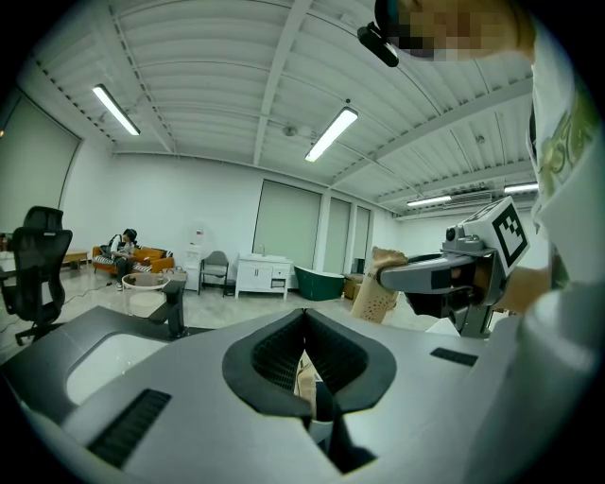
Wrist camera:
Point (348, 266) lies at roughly 4.355 metres from the camera.
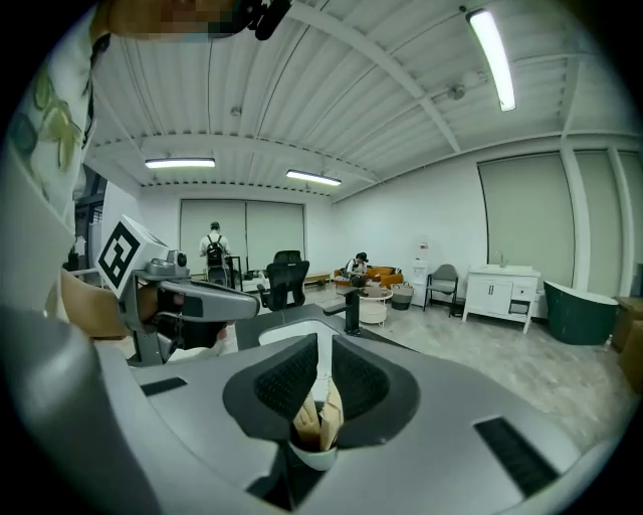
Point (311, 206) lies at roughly 5.083 metres from the camera.
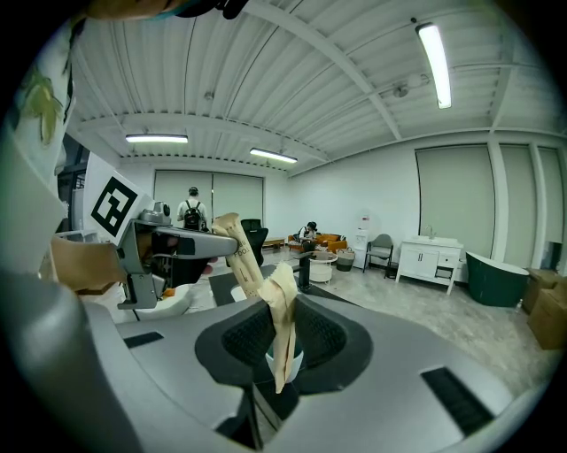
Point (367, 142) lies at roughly 2.654 metres from the camera.
